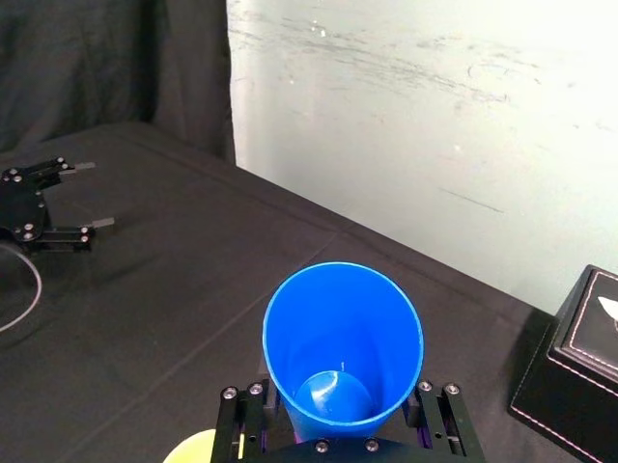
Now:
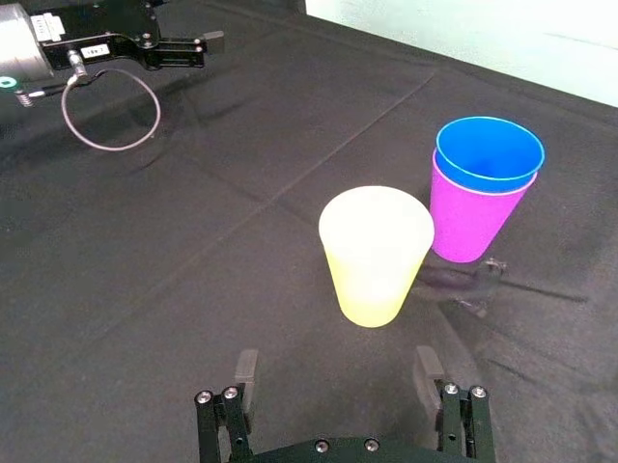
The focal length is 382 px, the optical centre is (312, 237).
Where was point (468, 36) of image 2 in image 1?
[379, 181]
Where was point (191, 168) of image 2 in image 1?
[71, 345]
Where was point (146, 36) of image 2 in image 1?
[28, 227]
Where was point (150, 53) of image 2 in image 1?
[30, 243]
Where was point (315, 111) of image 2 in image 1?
[214, 276]
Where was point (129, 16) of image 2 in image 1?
[15, 205]
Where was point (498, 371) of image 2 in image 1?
out of view
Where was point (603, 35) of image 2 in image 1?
[484, 198]
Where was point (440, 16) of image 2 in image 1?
[355, 162]
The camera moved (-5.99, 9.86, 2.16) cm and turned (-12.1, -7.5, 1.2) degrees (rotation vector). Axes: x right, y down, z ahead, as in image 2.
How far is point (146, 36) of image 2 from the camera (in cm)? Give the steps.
In image 1: (28, 227)
Lens distortion: small
Corrected for the turn = (28, 227) rotated by (12.1, 7.5, -1.2) degrees = (92, 154)
Shift in y = 154 - 36 = 118 px
Pixels from centre = 154 - 237 = -83 px
Depth = (focal length · move down - pixels from centre · move ahead) / shift = (382 · 9.86 - (-83) · 2.16) / 118 = (3766.52 - (-179.28)) / 118 = 3945.8 / 118 = 33.4 cm
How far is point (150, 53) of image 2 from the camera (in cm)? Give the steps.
In image 1: (30, 243)
Lens distortion: small
Corrected for the turn = (30, 243) rotated by (12.1, 7.5, -1.2) degrees = (96, 169)
Shift in y = 169 - 53 = 116 px
Pixels from centre = 169 - 237 = -68 px
Depth = (focal length · move down - pixels from centre · move ahead) / shift = (382 · 9.86 - (-68) · 2.16) / 116 = (3766.52 - (-146.88)) / 116 = 3913.4 / 116 = 33.7 cm
